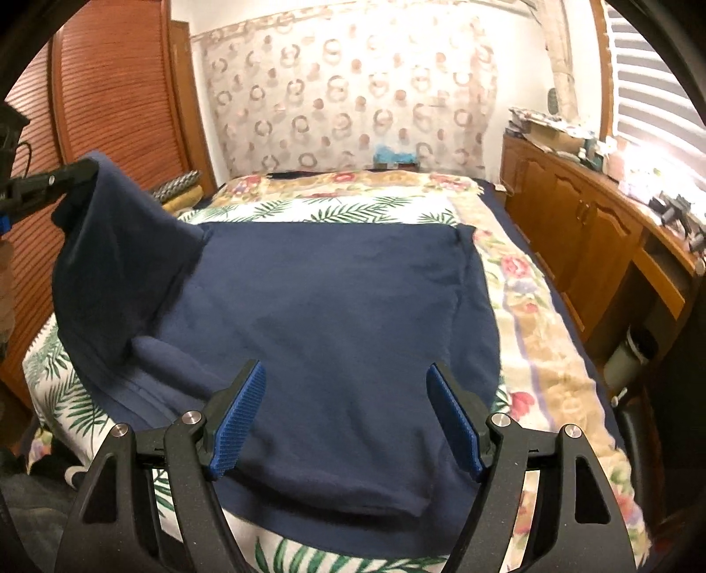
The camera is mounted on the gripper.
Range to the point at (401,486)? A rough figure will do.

Close to 11 cm.

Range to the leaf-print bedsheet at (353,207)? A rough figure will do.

Close to 41 cm.

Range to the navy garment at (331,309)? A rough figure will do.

Close to 23 cm.

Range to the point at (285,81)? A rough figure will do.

Close to 158 cm.

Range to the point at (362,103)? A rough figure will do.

Close to 167 cm.

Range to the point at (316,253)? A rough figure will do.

Close to 30 cm.

